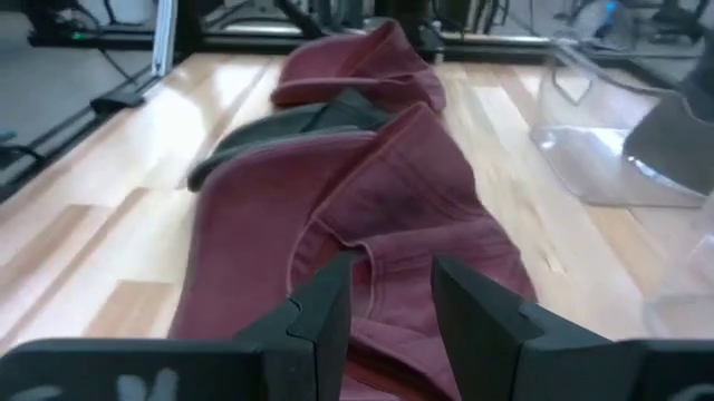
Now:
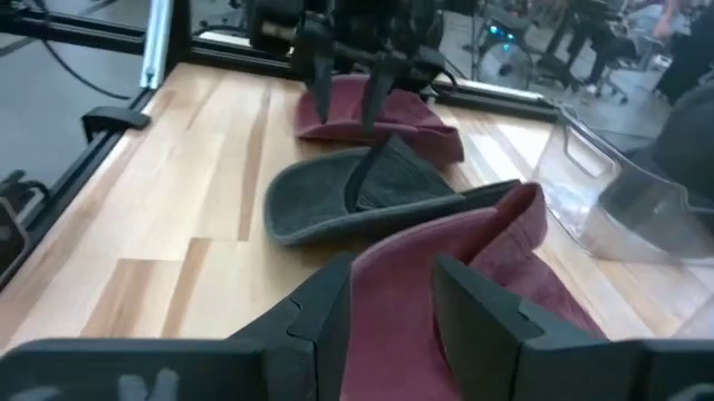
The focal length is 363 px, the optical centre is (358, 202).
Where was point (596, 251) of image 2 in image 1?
[591, 194]
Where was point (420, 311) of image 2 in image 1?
[292, 242]
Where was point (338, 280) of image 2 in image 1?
on the gripper
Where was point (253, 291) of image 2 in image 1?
[167, 230]
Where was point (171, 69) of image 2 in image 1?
[183, 59]
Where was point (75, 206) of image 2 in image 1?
[52, 168]
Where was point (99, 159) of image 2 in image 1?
[89, 133]
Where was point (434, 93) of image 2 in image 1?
[440, 48]
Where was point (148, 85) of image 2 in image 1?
[157, 73]
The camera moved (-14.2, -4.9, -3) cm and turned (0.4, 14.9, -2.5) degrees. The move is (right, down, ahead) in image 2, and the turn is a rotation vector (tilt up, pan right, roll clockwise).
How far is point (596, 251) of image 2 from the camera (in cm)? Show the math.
Same point in image 1: (591, 194)
Lens distortion: small
With the camera's turn undone = (591, 194) rotated by (-0.4, -14.9, 2.5) degrees = (475, 204)
Parallax in x = 475 - 596 = -121 px
Pixels from centre = 475 - 358 = 117 px
Depth = (focal length * move right - pixels from centre * move ahead) / parallax = (363 * (-14.2) - 117 * (-3)) / (-121) = (-5154.6 - (-351)) / (-121) = -4803.6 / (-121) = 39.7 cm
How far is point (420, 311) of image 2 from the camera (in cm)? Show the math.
Same point in image 1: (292, 242)
Lens distortion: small
With the camera's turn undone = (292, 242) rotated by (-0.4, -14.9, 2.5) degrees = (185, 243)
Parallax in x = 185 - 420 = -235 px
Pixels from centre = 185 - 358 = -173 px
Depth = (focal length * move right - pixels from centre * move ahead) / parallax = (363 * (-14.2) - (-173) * (-3)) / (-235) = (-5154.6 - 519) / (-235) = -5673.6 / (-235) = 24.1 cm
